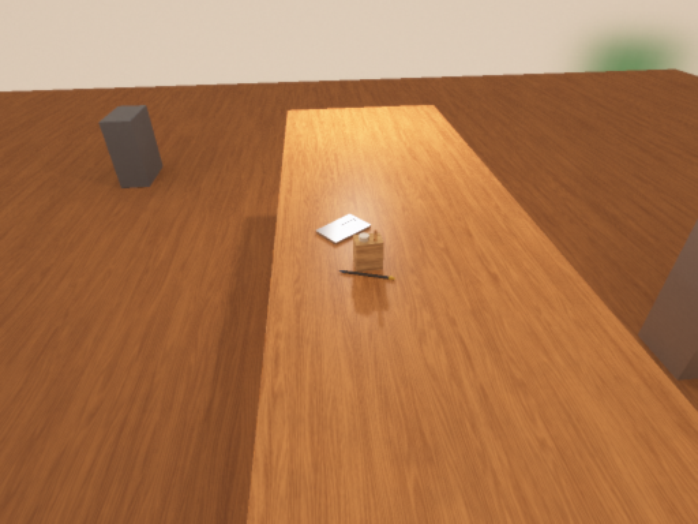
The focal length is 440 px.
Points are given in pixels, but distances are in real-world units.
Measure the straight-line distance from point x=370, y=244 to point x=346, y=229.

0.18 metres.

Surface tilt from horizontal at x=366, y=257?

90°.

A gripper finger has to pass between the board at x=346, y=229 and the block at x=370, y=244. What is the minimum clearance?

0.08 metres.

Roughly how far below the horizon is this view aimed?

35°.

